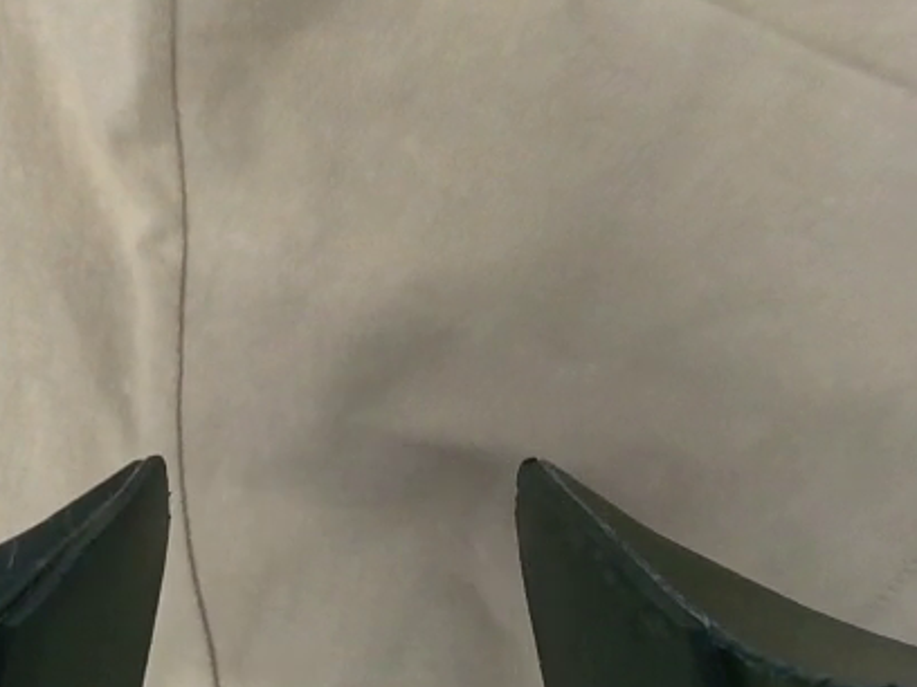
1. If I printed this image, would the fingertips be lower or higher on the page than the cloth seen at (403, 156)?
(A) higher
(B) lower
(B) lower
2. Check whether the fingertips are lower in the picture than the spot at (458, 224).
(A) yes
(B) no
(A) yes
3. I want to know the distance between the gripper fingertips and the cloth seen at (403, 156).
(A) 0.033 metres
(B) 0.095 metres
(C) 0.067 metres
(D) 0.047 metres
(C) 0.067 metres
